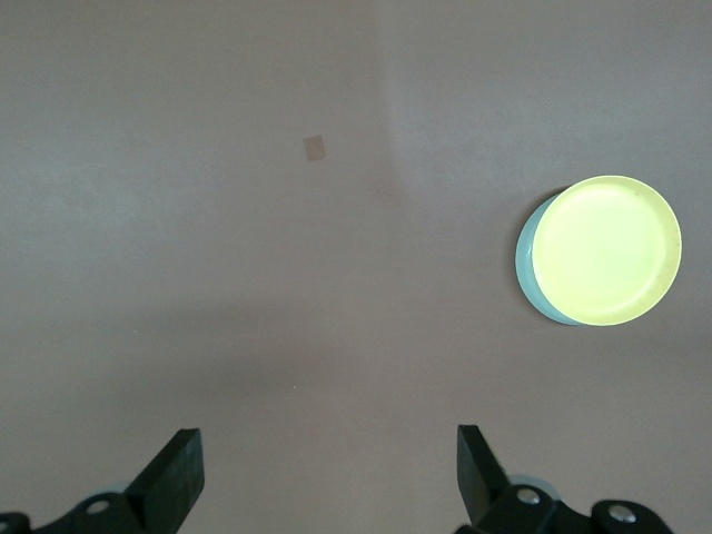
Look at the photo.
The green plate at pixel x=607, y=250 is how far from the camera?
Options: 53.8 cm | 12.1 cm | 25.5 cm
53.8 cm
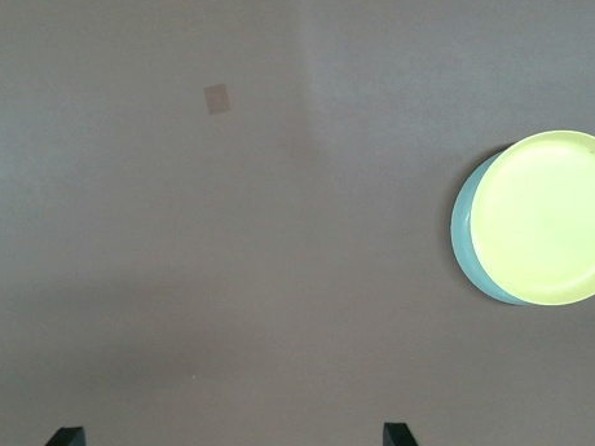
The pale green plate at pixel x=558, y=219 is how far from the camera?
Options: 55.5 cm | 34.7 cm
55.5 cm
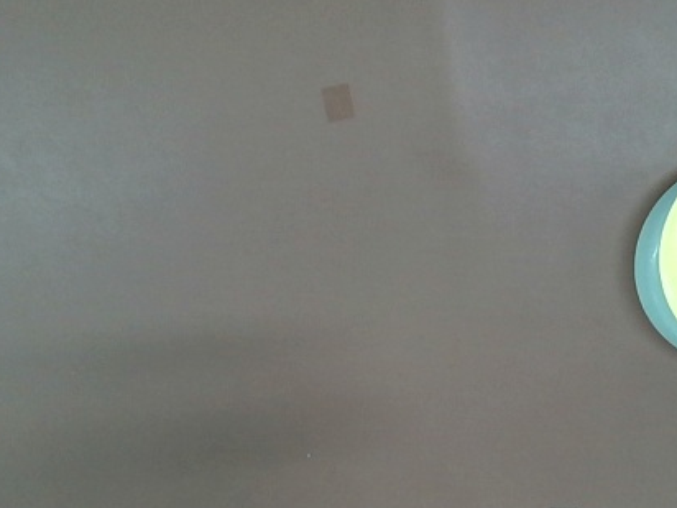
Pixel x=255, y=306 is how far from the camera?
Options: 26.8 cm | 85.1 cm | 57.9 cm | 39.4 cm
57.9 cm
